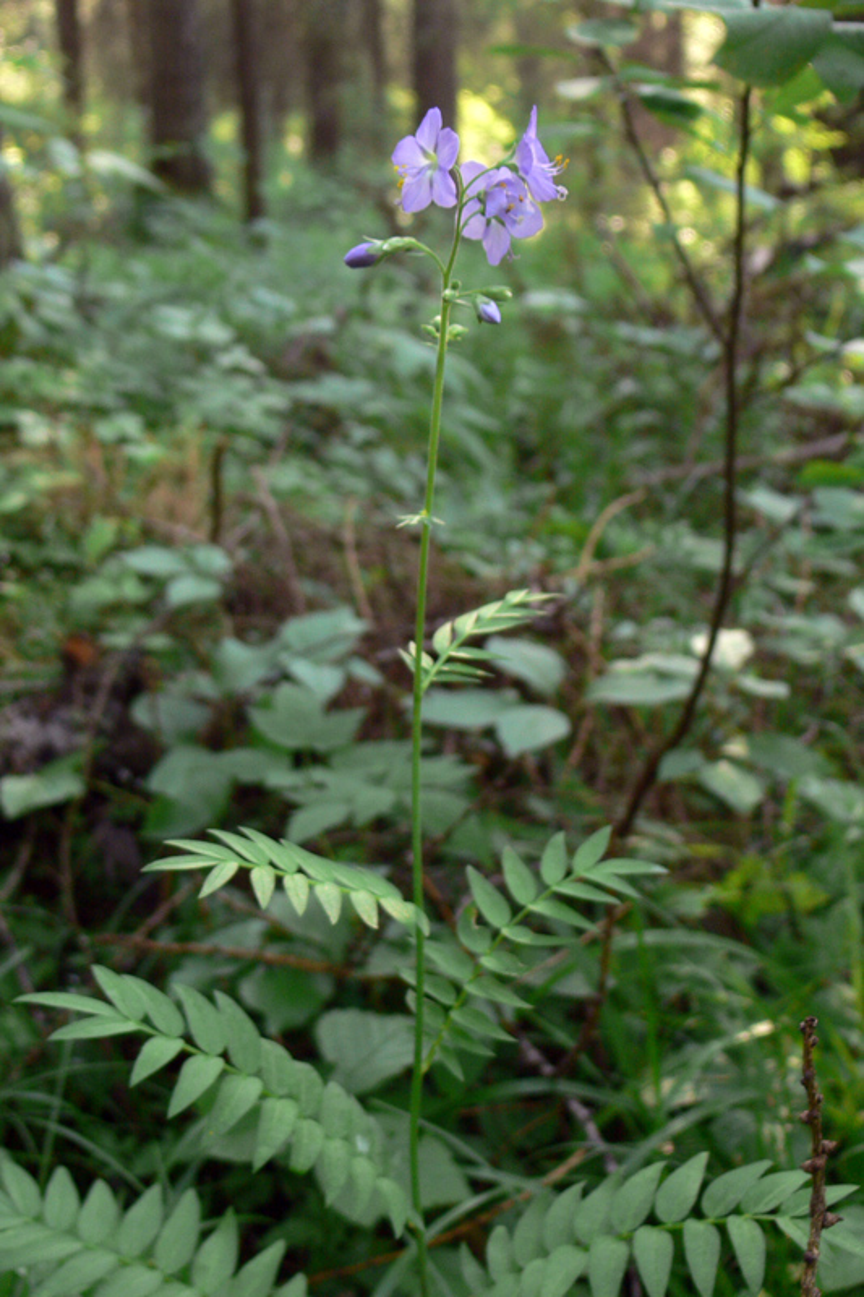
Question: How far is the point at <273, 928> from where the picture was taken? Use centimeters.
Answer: 58.6 centimeters

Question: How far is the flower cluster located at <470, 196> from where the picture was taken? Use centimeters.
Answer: 39.0 centimeters

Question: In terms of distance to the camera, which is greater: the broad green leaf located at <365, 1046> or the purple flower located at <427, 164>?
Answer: the broad green leaf

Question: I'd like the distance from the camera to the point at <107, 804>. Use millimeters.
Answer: 695 millimeters

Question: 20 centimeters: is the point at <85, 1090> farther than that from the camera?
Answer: yep

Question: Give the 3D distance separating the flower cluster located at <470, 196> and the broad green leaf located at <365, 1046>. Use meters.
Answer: 0.336 meters

